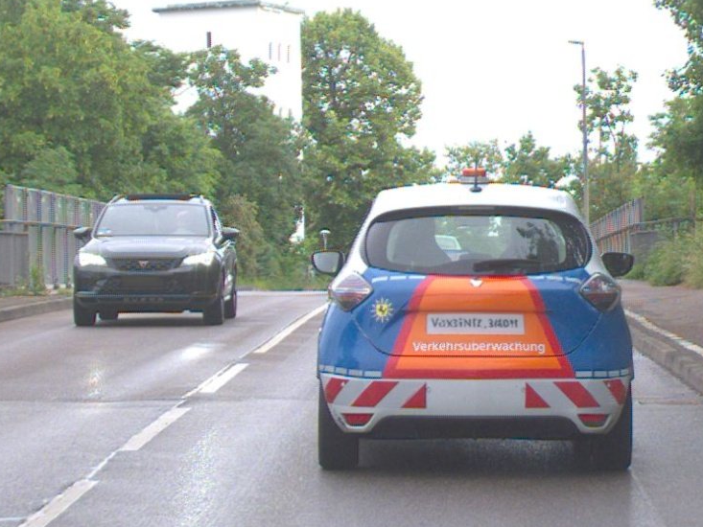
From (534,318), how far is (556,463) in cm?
74

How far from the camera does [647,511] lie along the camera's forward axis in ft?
52.7

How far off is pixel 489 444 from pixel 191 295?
23.8 meters

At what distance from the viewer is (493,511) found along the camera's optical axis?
15.7 meters

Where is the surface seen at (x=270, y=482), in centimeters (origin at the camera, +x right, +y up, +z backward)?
(-43, -115, -1747)

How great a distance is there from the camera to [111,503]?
16.1 meters

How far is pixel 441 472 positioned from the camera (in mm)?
16634

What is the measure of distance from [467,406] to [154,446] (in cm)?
313

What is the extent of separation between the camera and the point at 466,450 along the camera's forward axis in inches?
659

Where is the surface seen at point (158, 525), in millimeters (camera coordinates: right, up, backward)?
(-874, -1182, -14985)

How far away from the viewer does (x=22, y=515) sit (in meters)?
15.5

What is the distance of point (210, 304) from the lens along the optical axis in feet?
134

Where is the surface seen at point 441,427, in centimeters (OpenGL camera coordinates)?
(46, -83, -1668)

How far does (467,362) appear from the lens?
1673 cm

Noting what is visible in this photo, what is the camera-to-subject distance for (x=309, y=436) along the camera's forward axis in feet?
66.1

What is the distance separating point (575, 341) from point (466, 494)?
959 millimetres
